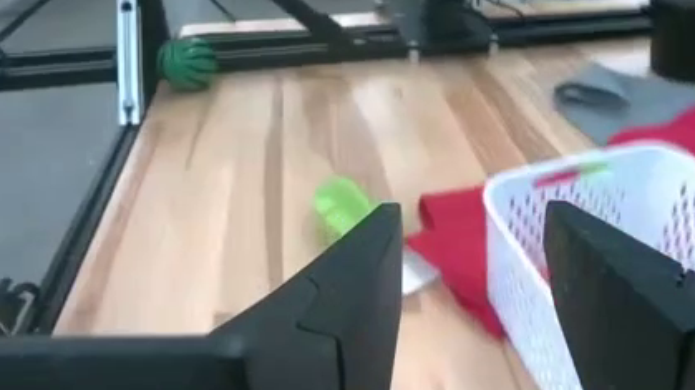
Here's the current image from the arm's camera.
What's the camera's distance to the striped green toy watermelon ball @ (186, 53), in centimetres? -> About 58.7 cm.
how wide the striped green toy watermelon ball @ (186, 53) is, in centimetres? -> Looks like 5.8 cm.
